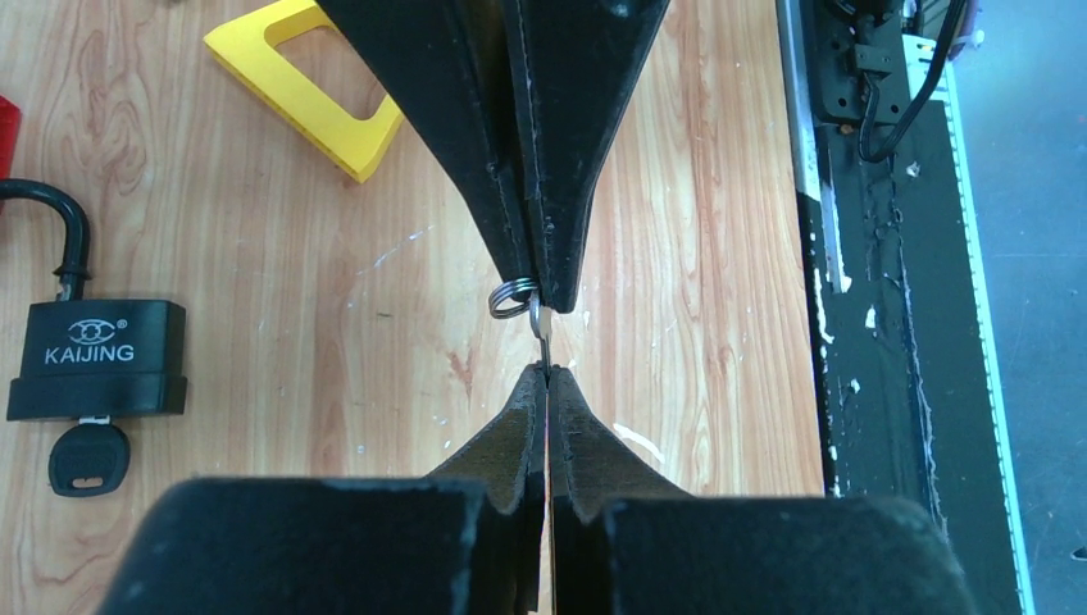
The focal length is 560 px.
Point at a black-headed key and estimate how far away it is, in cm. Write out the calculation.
Pixel: (87, 460)
Endpoints: (89, 423), (89, 496)
Span in the image = 496 - 423 = 73 px
Actual span ≈ 2.9 cm
Depth = focal length * actual span / span in the image = 560 * 2.9 / 73 = 22.2 cm
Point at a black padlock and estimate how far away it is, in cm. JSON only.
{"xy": [96, 373], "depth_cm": 21.7}
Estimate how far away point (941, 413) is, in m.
0.337
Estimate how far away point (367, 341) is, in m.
0.269
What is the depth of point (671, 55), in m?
0.336
